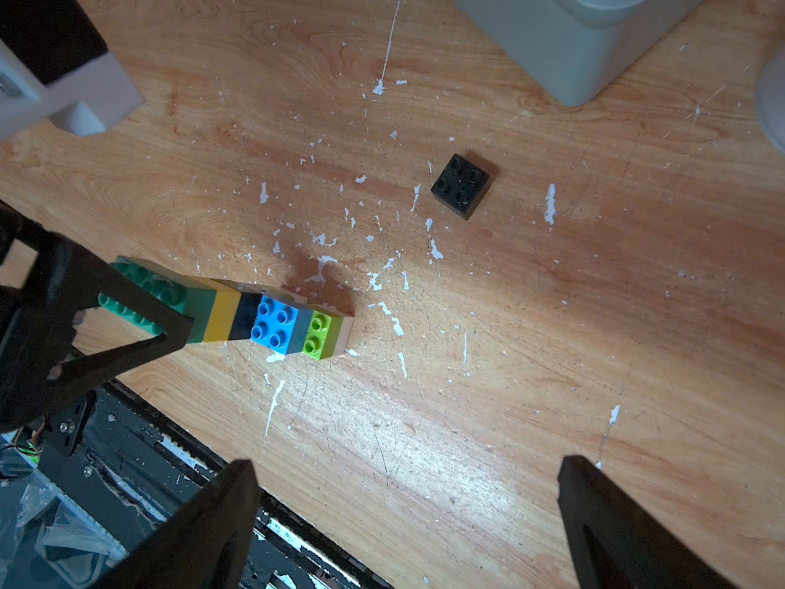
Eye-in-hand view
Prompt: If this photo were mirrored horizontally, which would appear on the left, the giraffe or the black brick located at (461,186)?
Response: the black brick

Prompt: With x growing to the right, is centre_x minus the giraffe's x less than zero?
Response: no

